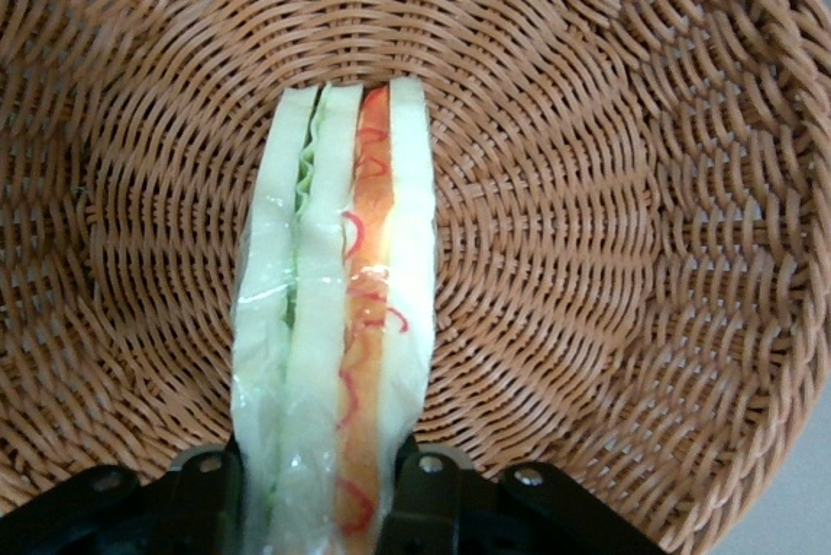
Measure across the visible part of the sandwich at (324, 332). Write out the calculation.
Real size ≈ 4.8 cm
Edges: (235, 330), (435, 335)
Apparent size = √((435 - 235)² + (335 - 330)²) = 200 px
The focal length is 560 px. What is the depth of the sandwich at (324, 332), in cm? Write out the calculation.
Distance from the camera = focal length · real size / apparent size = 560 · 4.8 / 200 = 13.4 cm
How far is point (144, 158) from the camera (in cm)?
20.4
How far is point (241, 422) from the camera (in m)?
0.122
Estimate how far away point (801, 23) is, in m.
0.159
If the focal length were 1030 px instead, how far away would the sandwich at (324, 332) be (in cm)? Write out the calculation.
Distance from the camera = focal length · real size / apparent size = 1030 · 4.8 / 200 = 24.7 cm
